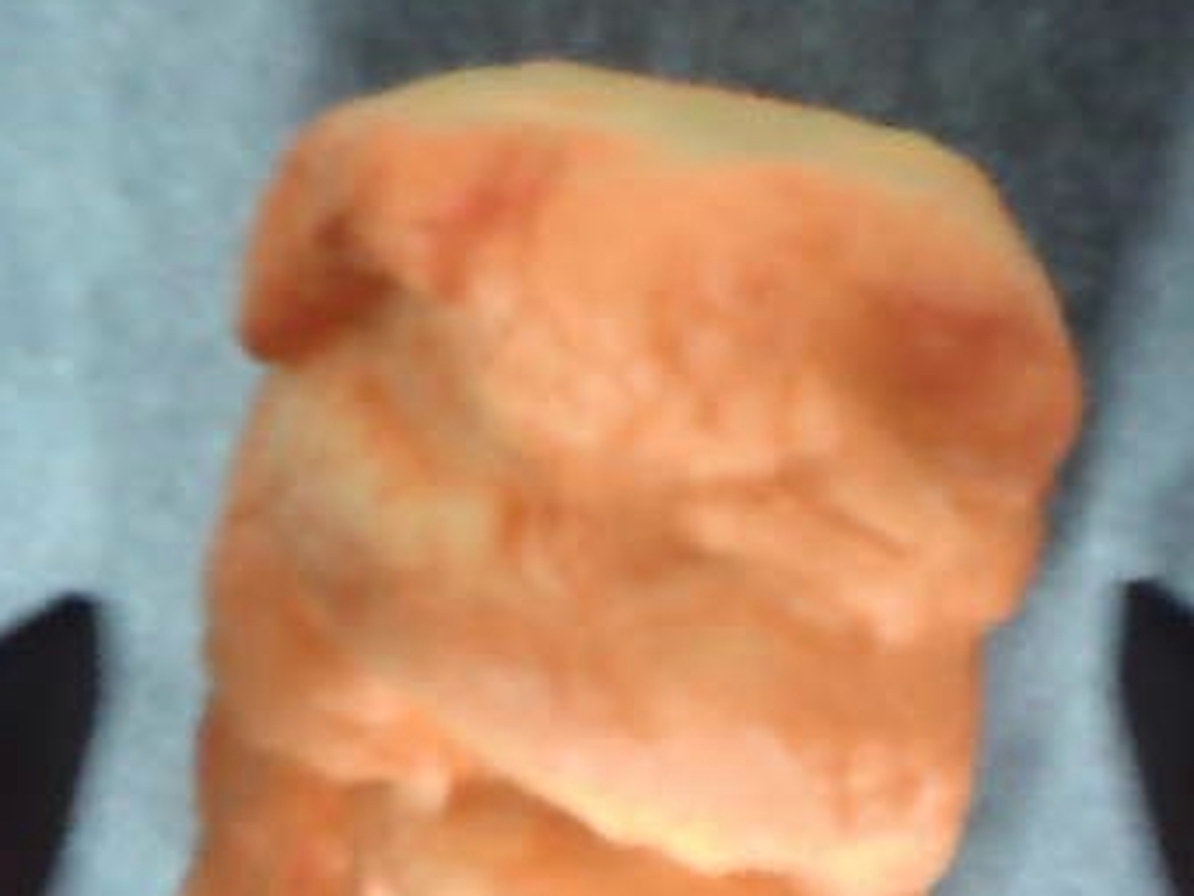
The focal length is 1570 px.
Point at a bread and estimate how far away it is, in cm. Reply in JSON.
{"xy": [632, 649], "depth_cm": 8.7}
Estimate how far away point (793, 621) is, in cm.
8.8
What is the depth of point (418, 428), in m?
0.092
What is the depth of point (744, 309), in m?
0.086
